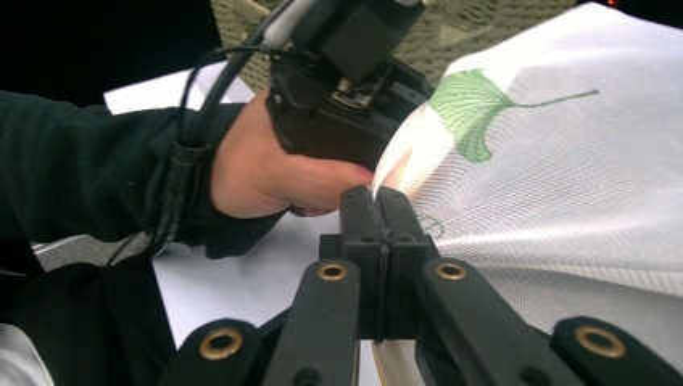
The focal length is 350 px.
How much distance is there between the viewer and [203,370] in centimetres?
5.1

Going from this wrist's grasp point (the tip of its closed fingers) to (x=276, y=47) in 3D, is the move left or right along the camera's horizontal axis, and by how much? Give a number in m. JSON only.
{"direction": "left", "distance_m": 0.037}

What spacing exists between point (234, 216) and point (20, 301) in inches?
10.20

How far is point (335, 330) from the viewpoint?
0.06 meters

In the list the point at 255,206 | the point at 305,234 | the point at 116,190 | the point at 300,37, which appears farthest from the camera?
the point at 305,234

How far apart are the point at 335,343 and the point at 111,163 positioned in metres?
0.23

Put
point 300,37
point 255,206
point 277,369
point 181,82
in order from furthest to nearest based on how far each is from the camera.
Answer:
1. point 181,82
2. point 255,206
3. point 300,37
4. point 277,369

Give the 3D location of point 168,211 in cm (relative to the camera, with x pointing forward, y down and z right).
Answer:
(21.2, 1.1, -10.5)

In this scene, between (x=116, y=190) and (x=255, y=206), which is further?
(x=116, y=190)

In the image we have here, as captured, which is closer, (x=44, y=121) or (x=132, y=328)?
(x=44, y=121)

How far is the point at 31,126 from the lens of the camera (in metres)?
0.23

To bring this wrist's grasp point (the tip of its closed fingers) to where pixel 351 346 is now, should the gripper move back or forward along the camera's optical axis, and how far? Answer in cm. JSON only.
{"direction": "back", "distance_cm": 5.9}

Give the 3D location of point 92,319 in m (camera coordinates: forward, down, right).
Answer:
(0.303, 0.111, -0.217)

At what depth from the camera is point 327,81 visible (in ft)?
0.50

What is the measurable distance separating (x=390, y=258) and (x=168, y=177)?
164 millimetres

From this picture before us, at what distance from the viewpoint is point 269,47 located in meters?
0.16

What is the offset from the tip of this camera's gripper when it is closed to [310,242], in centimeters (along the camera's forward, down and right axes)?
(16.0, 3.2, -3.3)

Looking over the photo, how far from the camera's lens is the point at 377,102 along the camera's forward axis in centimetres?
16.4

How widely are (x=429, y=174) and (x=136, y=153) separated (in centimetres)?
17.9

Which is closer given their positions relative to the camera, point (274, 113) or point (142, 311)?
point (274, 113)

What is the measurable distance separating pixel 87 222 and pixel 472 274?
26.8 centimetres

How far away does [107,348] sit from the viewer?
29.0 cm

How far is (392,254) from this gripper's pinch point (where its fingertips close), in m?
0.03

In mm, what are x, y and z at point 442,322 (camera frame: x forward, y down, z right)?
(63, 24, 18)

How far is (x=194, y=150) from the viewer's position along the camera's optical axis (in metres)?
0.19

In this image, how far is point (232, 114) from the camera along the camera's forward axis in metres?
0.20

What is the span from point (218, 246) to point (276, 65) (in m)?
0.14
